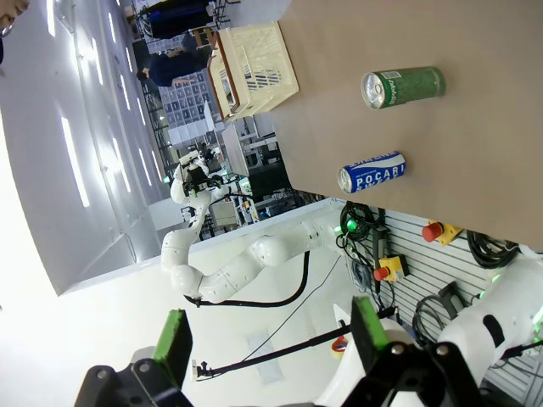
Operator: Please report the distance between the lens and the point at (458, 337). (in meters)
Robot: 0.367
Operator: Roughly how far is the point at (458, 337) from the point at (522, 240) in the actual scene (meters)?
Robot: 0.178
Operator: Tell me whether the point at (268, 254) is closer to the camera than the point at (133, 333).
Robot: yes
Operator: how far between the point at (427, 40) and the point at (268, 254)
(in meters)
Robot: 0.840
